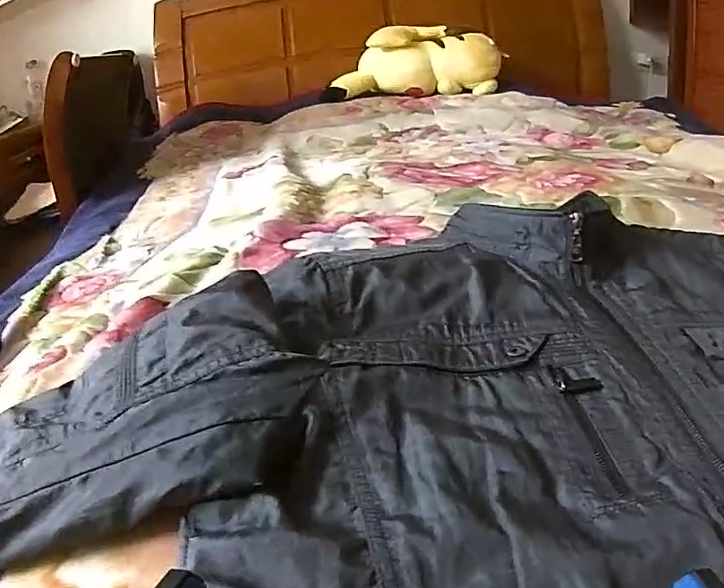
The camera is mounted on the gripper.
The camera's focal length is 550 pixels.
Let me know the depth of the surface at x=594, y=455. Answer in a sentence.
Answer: It's roughly 24.5 cm from the lens.
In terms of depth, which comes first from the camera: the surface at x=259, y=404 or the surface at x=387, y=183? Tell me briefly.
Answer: The surface at x=259, y=404.
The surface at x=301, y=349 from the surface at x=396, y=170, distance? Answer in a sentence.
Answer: I get 57.0 cm.
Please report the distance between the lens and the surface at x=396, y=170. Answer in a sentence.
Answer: It's about 85.0 cm away.
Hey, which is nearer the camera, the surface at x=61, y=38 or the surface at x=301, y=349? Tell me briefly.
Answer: Closer: the surface at x=301, y=349
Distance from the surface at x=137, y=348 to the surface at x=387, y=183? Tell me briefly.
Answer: Estimated: 51.4 cm.
